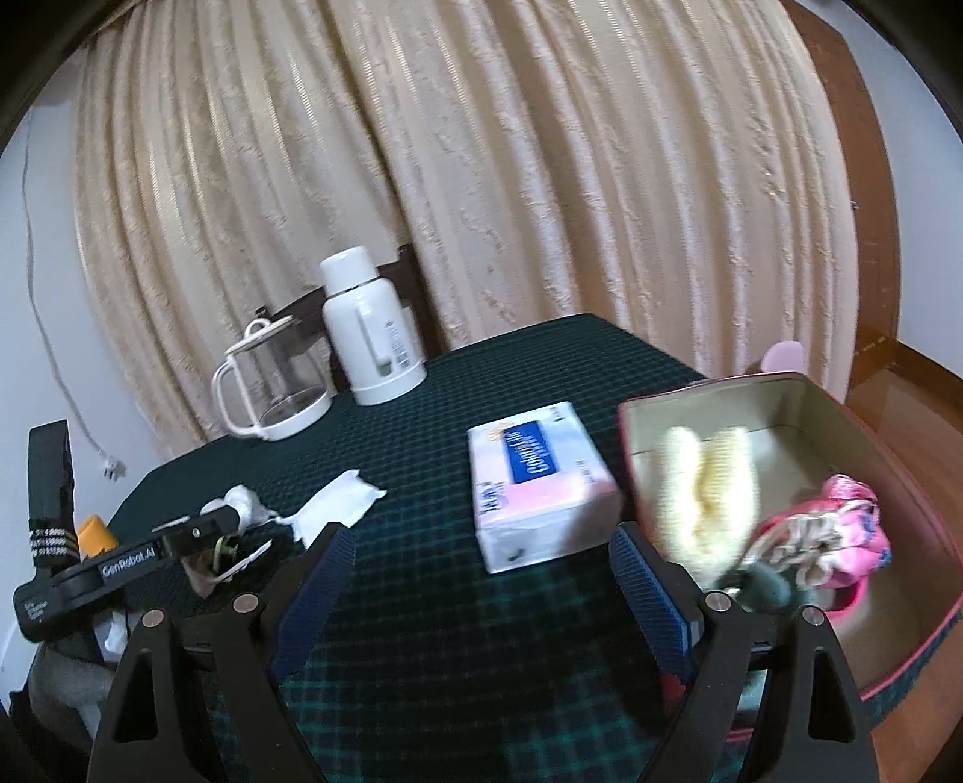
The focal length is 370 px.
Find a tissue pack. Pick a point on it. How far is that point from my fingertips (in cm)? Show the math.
Where the fingertips would meet: pixel (486, 527), depth ≈ 12.9 cm
Tissue pack: pixel (539, 481), depth ≈ 23.2 cm
Forward = object depth - fingertip depth = 23.2 - 12.9 = 10.3 cm
Right of the fingertips ≈ 3.4 cm
Down from the fingertips ≈ -0.1 cm
Distance = √(forward² + right² + down²) = √(10.3² + 3.4² + (-0.1)²) = 10.8 cm
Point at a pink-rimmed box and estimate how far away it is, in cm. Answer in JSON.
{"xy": [800, 433], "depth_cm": 24.1}
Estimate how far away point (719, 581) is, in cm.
11.1
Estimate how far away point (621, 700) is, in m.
0.14
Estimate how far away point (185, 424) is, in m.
0.77
